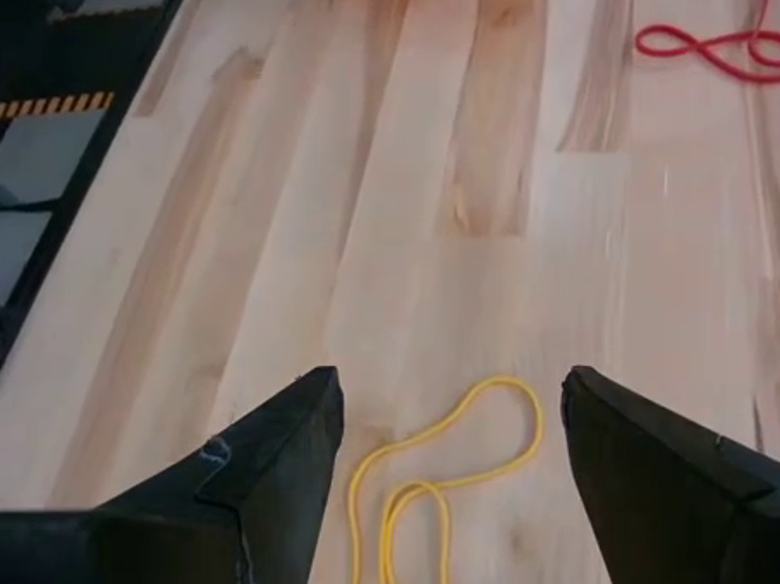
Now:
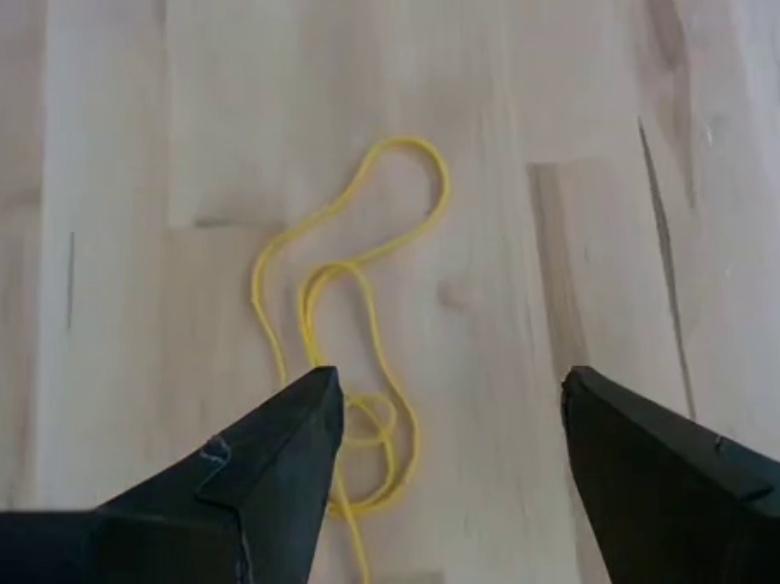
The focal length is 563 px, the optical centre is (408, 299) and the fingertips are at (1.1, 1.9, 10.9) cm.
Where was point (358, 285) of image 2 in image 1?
[438, 509]
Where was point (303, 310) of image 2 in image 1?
[386, 518]
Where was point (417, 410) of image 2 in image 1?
out of view
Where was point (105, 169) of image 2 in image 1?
[272, 359]
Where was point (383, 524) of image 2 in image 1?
out of view
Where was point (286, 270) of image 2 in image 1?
[382, 479]
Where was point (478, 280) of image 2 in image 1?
[552, 534]
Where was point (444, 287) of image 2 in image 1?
[516, 531]
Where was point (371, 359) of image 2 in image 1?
[434, 581]
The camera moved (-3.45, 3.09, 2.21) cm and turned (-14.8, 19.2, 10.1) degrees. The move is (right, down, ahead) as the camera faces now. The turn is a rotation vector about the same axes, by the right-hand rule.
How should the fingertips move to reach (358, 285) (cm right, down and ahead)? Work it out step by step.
Match in image 1: (438, 509)
Lens distortion: small
Without the rotation = (438, 509) rotated by (14.8, -19.2, -10.1) degrees = (272, 366)
Shift in x = 272 - 358 = -86 px
Pixels from centre = 272 - 408 = -136 px
Depth = (focal length * move right - pixels from centre * move ahead) / shift = (563 * (-3.45) - (-136) * 2.21) / (-86) = (-1942.35 - (-300.56)) / (-86) = -1641.79 / (-86) = 19.1 cm
Right of the camera = (x - centre x) * depth / focal length = (358 - 408) * 19.1 / 563 = -1.7 cm
Down from the camera = (y - centre y) * depth / focal length = (285 - 299) * 19.1 / 563 = -0.5 cm
From the fingertips = (right, down, depth) - fingertips = (-1.7, -0.5, 19.1) - (1.1, 1.9, 10.9) = (-2.8, -2.4, 8.2) cm
Between the fingers? no
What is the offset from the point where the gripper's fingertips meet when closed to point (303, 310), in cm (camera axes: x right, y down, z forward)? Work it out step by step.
Match in image 1: (386, 518)
Lens distortion: small
Without the rotation = (386, 518) rotated by (14.8, -19.2, -10.1) degrees = (222, 387)
Shift in x = 222 - 303 = -81 px
Pixels from centre = 222 - 408 = -186 px
Depth = (focal length * move right - pixels from centre * move ahead) / shift = (563 * (-3.45) - (-186) * 2.21) / (-81) = (-1942.35 - (-411.06)) / (-81) = -1531.29 / (-81) = 18.9 cm
Right of the camera = (x - centre x) * depth / focal length = (303 - 408) * 18.9 / 563 = -3.5 cm
Down from the camera = (y - centre y) * depth / focal length = (310 - 299) * 18.9 / 563 = 0.4 cm
From the fingertips = (right, down, depth) - fingertips = (-3.5, 0.4, 18.9) - (1.1, 1.9, 10.9) = (-4.6, -1.5, 8.0) cm
Between the fingers? no
